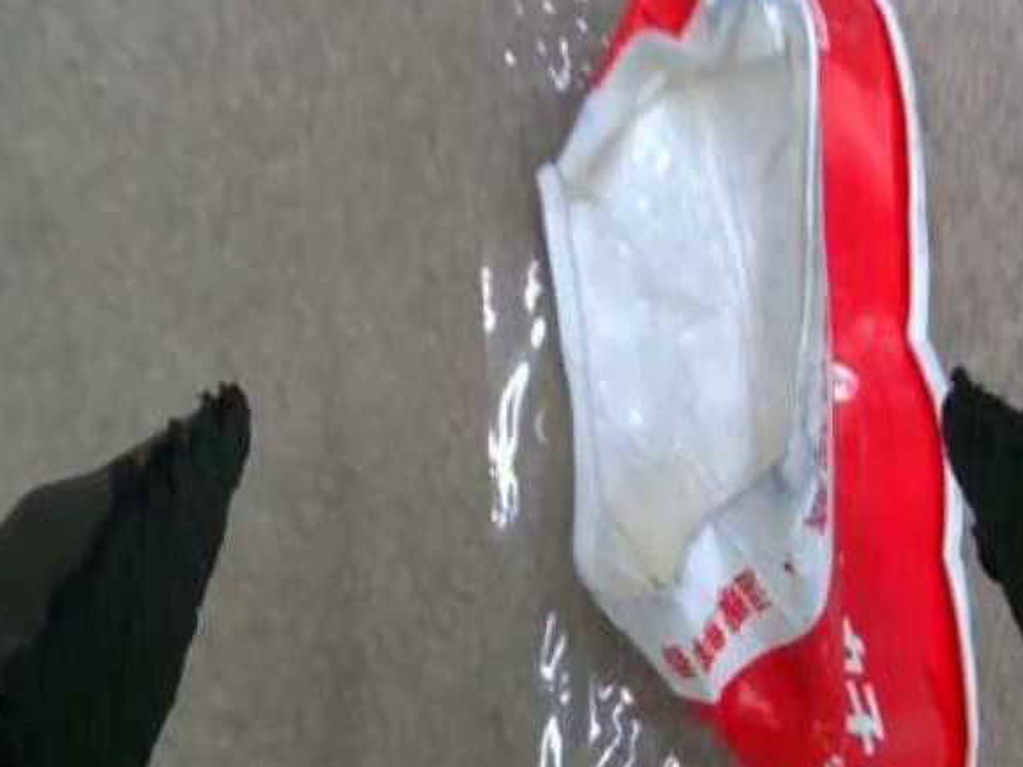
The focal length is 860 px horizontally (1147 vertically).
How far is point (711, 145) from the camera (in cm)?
19.2
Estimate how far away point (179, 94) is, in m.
0.192
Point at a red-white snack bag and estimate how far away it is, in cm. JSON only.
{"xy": [734, 191], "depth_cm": 18.9}
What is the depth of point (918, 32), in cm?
25.0
